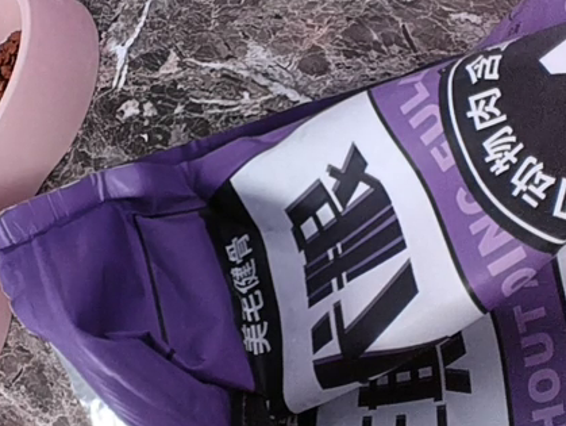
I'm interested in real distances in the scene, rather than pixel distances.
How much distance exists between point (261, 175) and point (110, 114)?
0.185m

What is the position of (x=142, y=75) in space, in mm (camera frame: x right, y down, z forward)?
(-82, -81, 255)

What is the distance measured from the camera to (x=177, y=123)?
0.795 ft

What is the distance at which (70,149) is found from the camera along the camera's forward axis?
26.4cm

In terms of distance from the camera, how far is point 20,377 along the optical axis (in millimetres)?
257

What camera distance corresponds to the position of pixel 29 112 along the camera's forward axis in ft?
0.768

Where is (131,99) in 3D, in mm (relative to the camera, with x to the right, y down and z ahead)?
(-88, -66, 255)

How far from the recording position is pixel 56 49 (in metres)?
0.240

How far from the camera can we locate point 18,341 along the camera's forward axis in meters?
0.261

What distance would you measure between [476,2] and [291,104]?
0.356 ft

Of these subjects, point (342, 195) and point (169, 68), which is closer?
point (342, 195)

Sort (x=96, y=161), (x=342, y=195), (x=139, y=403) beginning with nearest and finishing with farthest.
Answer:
(x=139, y=403) < (x=342, y=195) < (x=96, y=161)

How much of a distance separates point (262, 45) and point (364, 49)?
0.054 metres

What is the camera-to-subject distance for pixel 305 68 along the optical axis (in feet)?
0.735

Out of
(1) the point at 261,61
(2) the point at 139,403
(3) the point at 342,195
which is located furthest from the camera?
(1) the point at 261,61

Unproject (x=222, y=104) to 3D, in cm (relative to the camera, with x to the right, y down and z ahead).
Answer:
(-3.1, -5.6, 23.6)

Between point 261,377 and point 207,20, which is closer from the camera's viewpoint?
point 261,377

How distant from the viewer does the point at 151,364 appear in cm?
7.8

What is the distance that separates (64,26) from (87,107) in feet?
0.179

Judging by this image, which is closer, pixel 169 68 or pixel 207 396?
pixel 207 396

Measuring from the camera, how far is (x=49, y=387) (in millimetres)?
248

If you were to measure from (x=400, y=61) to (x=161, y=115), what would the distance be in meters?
0.131

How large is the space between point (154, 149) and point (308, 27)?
4.17 inches
